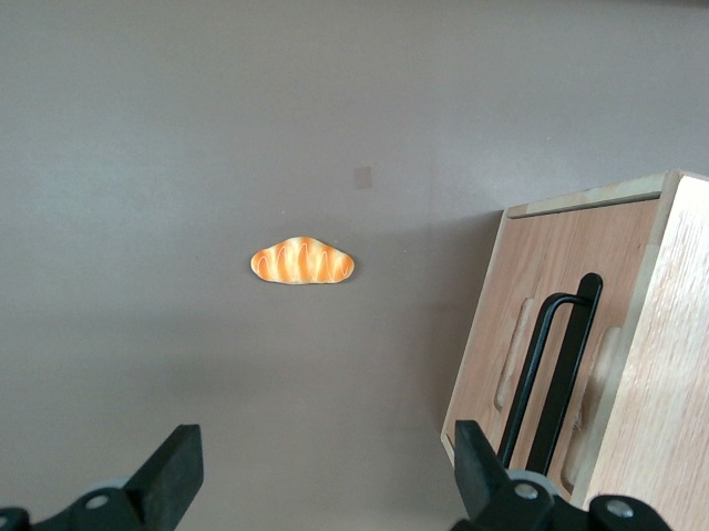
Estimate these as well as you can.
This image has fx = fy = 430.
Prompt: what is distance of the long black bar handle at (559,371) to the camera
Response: Looks like 346 millimeters.

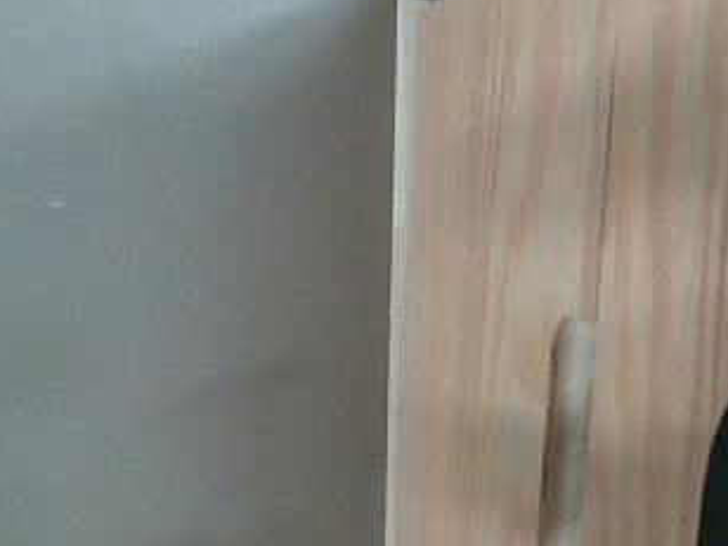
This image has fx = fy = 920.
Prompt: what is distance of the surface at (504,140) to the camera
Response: Looks like 270 millimeters.

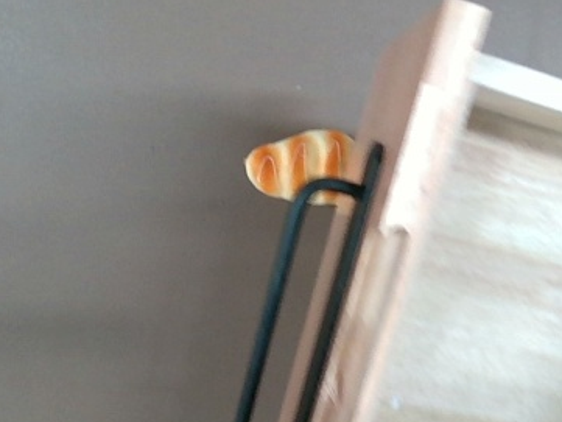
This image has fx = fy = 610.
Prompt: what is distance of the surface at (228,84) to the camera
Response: Looks like 530 millimeters.

